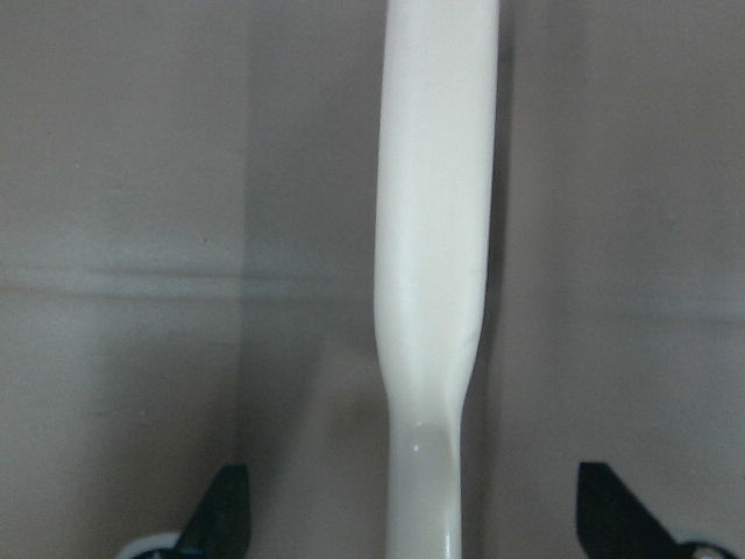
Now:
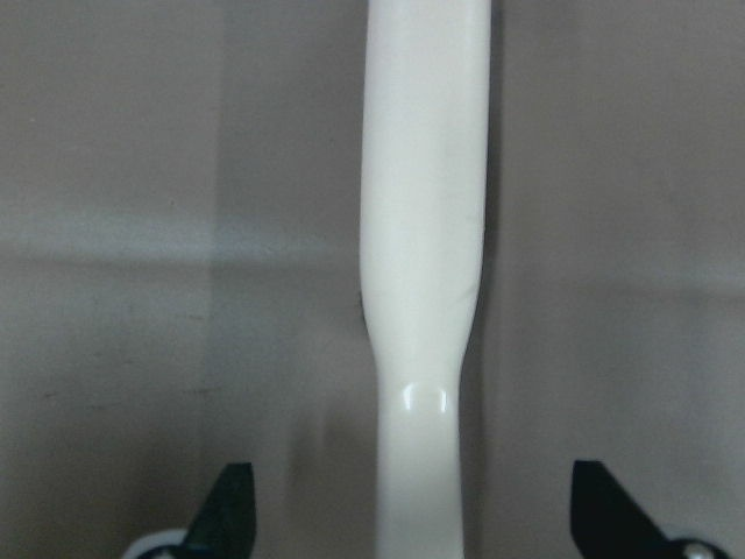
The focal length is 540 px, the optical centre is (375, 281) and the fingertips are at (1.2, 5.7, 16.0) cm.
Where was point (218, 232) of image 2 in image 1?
[247, 266]
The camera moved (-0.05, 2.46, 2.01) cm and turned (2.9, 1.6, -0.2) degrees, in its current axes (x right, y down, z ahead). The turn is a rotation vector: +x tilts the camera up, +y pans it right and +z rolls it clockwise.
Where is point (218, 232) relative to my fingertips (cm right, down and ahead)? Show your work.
In image 1: (247, 266)
Lens distortion: small
Without the rotation = (247, 266) rotated by (-2.9, -1.6, 0.2) degrees = (231, 293)
Shift in y = 293 - 232 = 61 px
Pixels from centre = 293 - 281 = 12 px
Depth = (focal length * move down - pixels from centre * move ahead) / shift = (540 * 2.46 - 12 * 2.01) / 61 = (1328.4 - 24.12) / 61 = 1304.28 / 61 = 21.4 cm
Right of the camera = (x - centre x) * depth / focal length = (218 - 375) * 21.4 / 540 = -6.2 cm
Down from the camera = (y - centre y) * depth / focal length = (232 - 281) * 21.4 / 540 = -1.9 cm
Offset = (right, down, depth) - fingertips = (-6.2, -1.9, 21.4) - (1.2, 5.7, 16.0) = (-7.4, -7.6, 5.4) cm
Would closing now pinch that exact spot? no
